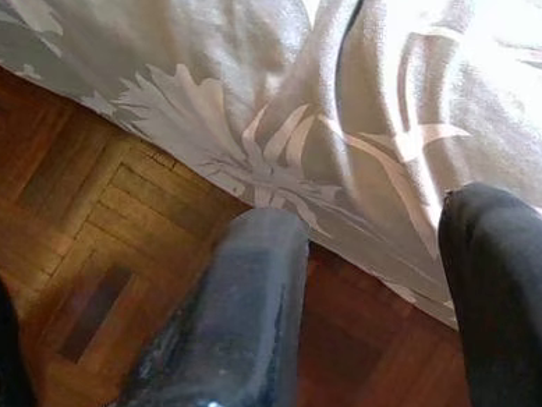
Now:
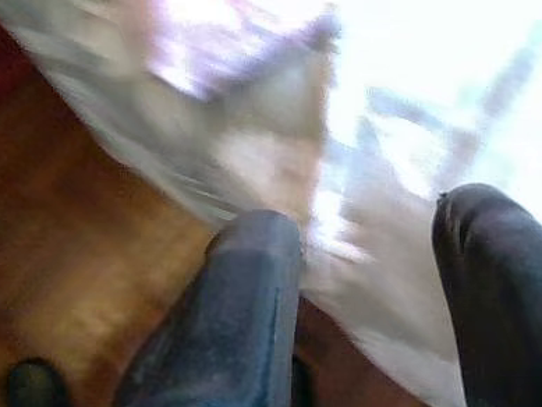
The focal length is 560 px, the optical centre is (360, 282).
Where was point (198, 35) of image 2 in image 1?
out of view
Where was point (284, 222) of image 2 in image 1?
moved
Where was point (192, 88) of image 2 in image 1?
out of view
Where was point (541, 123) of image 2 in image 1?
out of view
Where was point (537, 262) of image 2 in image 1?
on the gripper
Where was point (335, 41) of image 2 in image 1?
out of view
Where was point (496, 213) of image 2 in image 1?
on the gripper
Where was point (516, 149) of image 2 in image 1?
out of view
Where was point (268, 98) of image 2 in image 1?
out of view
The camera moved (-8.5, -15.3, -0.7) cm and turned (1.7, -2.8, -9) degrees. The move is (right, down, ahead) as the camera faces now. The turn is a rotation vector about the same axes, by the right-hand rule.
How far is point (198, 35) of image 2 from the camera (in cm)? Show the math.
In image 1: out of view, so can't triangulate
Depth by eye ≈ 21.1 cm
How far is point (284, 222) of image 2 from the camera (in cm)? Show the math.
In image 1: it moved, so can't triangulate
Depth by eye ≈ 9.0 cm
